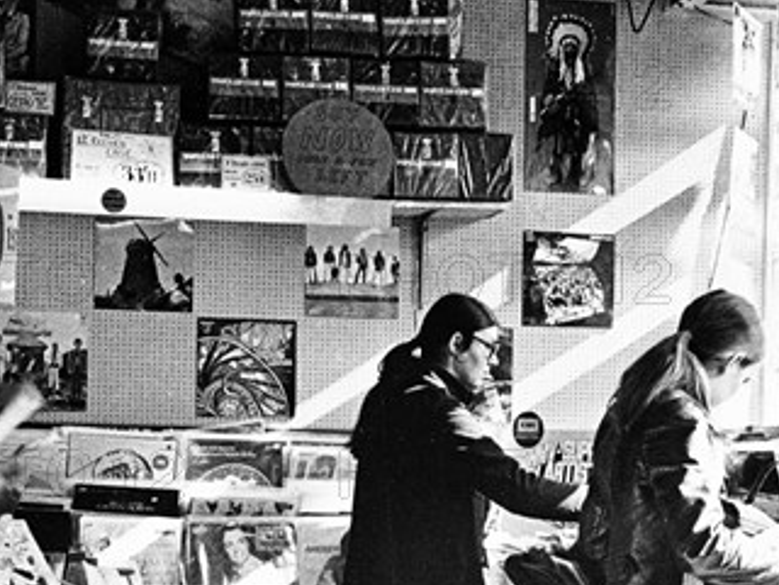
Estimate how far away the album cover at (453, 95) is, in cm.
582.8
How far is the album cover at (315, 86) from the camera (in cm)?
594.1
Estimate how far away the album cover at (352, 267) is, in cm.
578.1
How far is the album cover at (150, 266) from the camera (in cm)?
571.1
